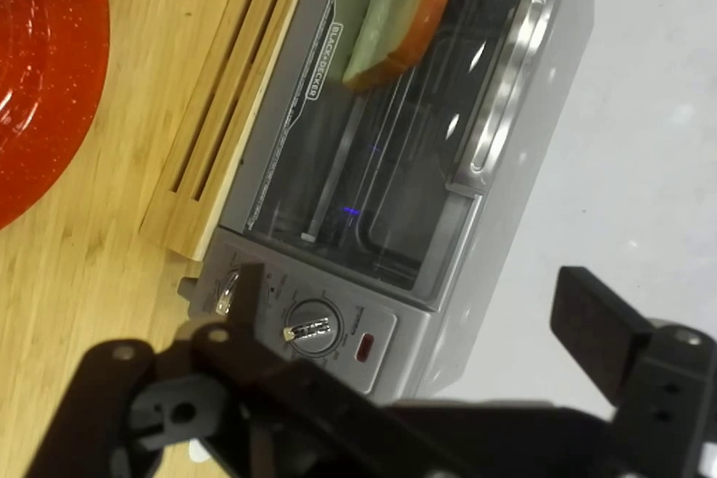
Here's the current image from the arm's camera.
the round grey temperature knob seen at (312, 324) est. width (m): 0.04
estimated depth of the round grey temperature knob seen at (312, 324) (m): 0.37
